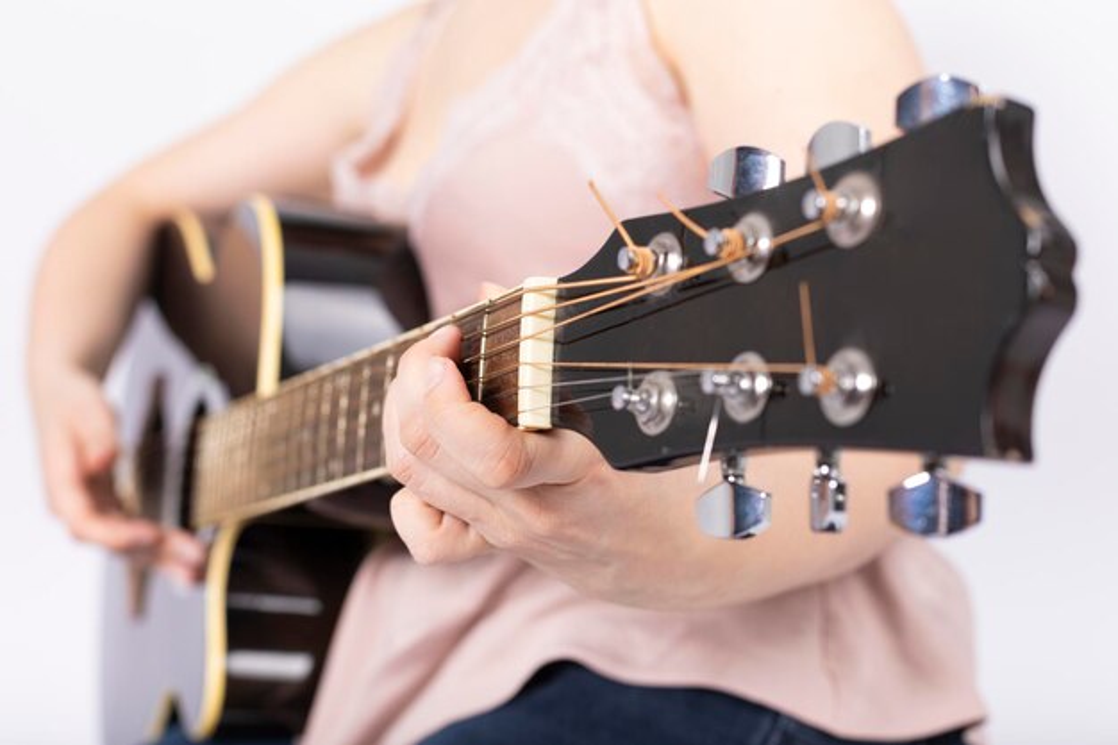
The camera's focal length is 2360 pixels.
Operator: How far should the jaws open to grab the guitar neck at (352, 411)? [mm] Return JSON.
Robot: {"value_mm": 48}
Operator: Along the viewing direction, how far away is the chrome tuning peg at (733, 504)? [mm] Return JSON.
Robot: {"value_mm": 673}
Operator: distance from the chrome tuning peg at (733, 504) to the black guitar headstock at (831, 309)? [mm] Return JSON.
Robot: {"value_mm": 63}
